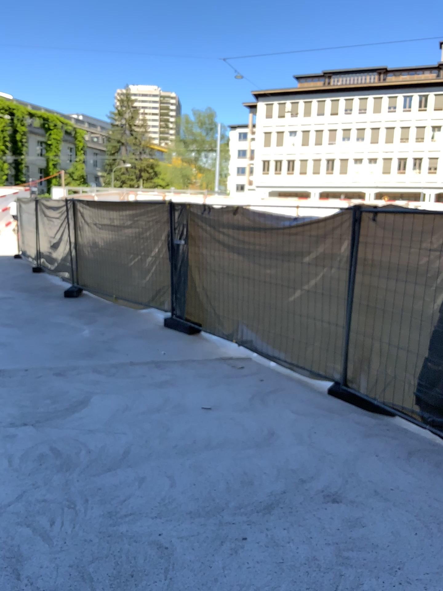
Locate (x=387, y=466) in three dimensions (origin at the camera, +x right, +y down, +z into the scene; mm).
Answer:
(1134, 1184, 3414)

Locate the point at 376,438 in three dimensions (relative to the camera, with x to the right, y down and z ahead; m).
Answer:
(1.20, 1.13, 3.89)

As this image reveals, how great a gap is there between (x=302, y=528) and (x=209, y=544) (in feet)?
1.68

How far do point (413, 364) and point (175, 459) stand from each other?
2.34 m

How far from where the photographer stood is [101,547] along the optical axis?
2406mm

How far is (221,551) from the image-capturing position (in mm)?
2408

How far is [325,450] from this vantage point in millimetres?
3629

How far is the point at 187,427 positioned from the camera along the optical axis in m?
3.97

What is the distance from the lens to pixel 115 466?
3244 mm

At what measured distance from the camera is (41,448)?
11.4 ft

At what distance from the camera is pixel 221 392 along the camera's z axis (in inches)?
193

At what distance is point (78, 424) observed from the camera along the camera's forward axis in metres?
3.93

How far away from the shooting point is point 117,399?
457 cm

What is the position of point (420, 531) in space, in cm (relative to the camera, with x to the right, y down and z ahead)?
(106, 127, 266)

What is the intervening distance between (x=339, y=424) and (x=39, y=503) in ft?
7.97
